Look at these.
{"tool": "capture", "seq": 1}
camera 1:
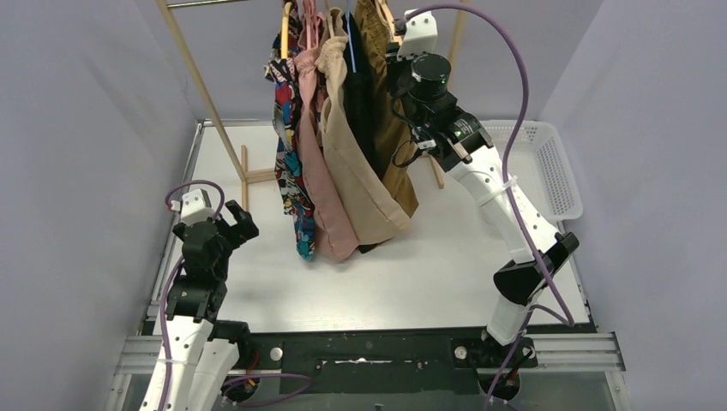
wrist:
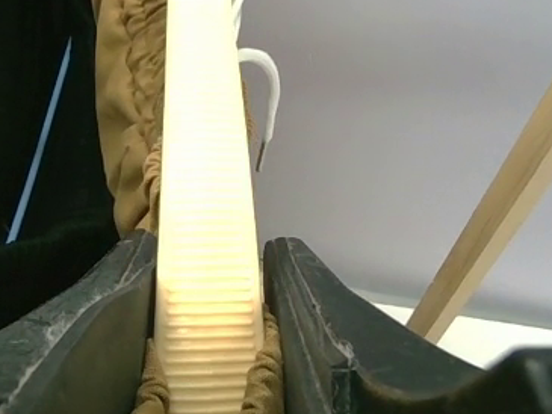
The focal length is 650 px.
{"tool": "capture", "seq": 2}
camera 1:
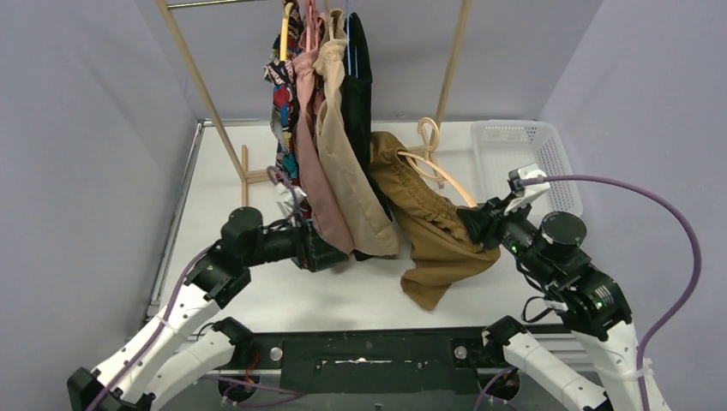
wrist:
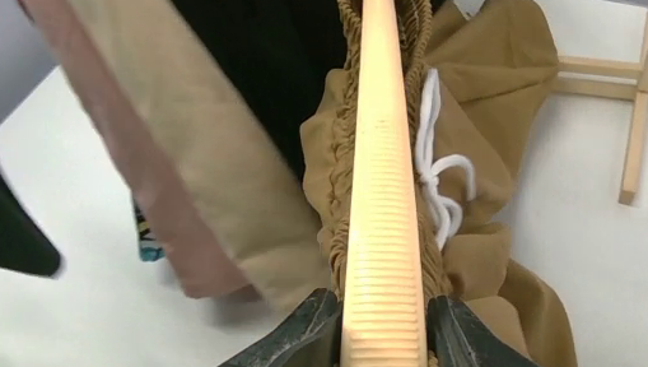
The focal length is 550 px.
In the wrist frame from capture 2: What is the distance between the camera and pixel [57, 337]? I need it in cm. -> 59.3 centimetres.
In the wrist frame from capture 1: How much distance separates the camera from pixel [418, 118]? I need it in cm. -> 52.9 centimetres.
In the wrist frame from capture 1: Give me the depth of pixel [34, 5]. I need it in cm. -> 31.6 centimetres.
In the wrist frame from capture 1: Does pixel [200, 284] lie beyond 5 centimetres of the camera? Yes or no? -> Yes.
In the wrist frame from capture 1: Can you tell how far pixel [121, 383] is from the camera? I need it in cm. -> 8.1 centimetres.
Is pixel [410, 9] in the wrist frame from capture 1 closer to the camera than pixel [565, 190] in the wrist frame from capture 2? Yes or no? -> Yes.
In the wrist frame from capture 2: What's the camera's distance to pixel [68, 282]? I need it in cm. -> 62.9 centimetres.
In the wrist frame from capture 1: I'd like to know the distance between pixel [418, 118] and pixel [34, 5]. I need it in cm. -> 31.9 centimetres.
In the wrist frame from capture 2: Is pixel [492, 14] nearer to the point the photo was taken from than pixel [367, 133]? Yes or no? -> No.
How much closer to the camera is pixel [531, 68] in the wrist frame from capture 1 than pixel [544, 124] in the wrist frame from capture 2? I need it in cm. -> 9.2 centimetres.
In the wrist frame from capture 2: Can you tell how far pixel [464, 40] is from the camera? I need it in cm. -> 56.6 centimetres.
